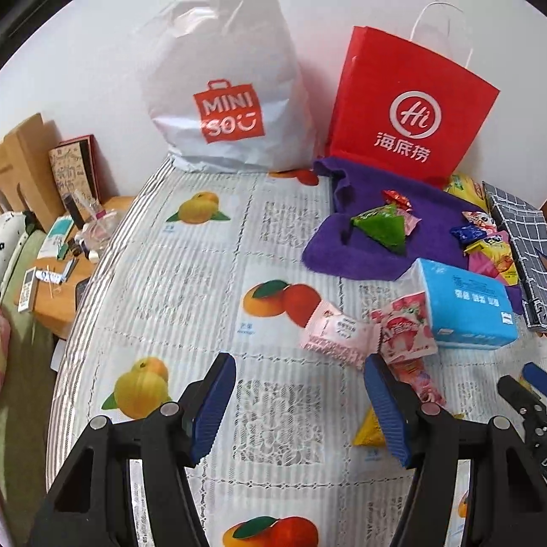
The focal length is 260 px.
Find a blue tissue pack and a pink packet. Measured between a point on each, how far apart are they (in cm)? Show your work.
Blue tissue pack: pixel (471, 314), depth ~ 23.3 cm
Pink packet: pixel (330, 333), depth ~ 24.1 cm
Difference across the image ~ 15.5 cm
Depth difference = 24.1 - 23.3 = 0.8 cm
Distance = sqrt(difference across the image**2 + depth difference**2) = sqrt(15.5**2 + 0.8**2) = 15.5 cm
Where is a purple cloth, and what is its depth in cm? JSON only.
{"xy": [340, 249], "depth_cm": 27.5}
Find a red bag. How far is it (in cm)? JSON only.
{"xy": [407, 115], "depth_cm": 30.1}
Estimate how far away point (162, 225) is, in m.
0.30
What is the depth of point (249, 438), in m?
0.19
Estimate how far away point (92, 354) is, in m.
0.20
